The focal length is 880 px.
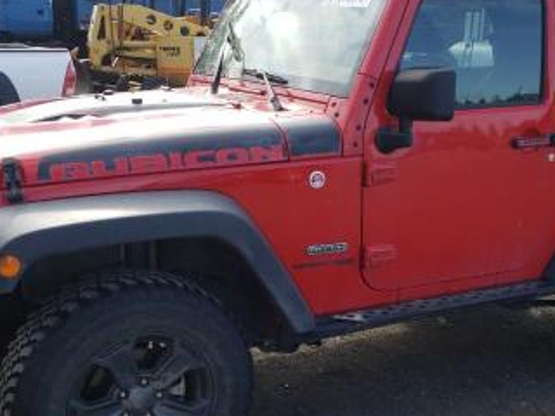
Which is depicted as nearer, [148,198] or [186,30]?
[148,198]

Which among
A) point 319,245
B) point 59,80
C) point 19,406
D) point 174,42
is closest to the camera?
point 19,406

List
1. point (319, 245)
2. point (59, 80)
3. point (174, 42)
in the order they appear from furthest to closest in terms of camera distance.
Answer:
point (174, 42) > point (59, 80) > point (319, 245)

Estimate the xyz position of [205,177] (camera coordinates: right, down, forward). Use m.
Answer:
(-0.26, -0.11, 3.29)

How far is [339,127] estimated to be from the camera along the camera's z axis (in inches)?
138

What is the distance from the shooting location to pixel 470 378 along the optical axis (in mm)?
4517

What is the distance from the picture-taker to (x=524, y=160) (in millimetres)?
3958

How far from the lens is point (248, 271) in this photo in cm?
339

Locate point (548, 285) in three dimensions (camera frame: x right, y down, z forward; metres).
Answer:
(1.29, 0.37, 4.13)

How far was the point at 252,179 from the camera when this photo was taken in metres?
3.36

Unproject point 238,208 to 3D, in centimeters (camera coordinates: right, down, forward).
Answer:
(-14, 0, 329)

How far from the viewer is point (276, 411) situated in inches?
162

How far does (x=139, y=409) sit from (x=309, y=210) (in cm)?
100

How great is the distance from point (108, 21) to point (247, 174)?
1321cm

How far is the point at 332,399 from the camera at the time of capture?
4256 millimetres

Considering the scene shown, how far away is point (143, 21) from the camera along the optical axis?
15734 millimetres

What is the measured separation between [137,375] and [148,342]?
0.13 m

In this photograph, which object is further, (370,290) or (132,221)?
(370,290)

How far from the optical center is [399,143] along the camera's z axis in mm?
3540

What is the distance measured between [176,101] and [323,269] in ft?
3.45

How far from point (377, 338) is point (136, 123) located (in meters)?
2.21

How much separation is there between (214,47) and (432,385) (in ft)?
6.72

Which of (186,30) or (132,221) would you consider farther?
(186,30)
